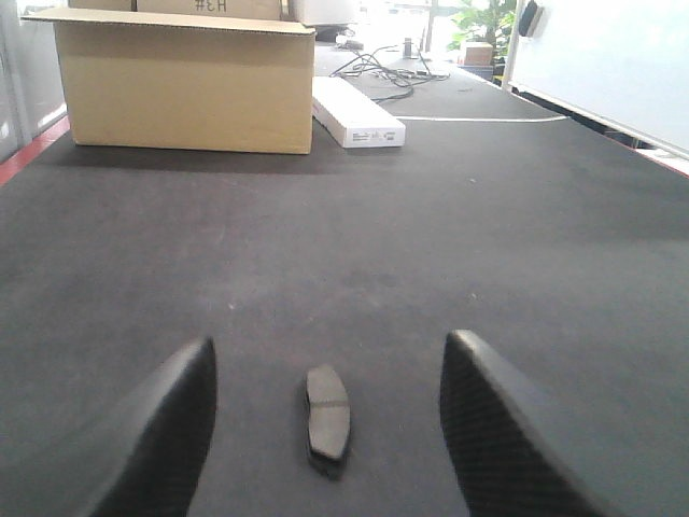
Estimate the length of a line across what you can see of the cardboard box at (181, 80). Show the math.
True span ≈ 44.4 cm
Edges: (62, 75), (310, 86)
Apparent span = sqrt((310 - 62)^2 + (86 - 75)^2) = 248 px
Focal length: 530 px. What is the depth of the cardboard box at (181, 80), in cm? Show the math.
Depth = focal length * true span / apparent span = 530 * 44.4 / 248 = 94.9 cm
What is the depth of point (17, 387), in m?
0.45
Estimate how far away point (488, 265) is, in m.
0.69
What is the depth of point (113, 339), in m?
0.51
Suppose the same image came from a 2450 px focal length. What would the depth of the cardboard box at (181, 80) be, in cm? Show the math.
Depth = focal length * true span / apparent span = 2450 * 44.4 / 248 = 438.6 cm
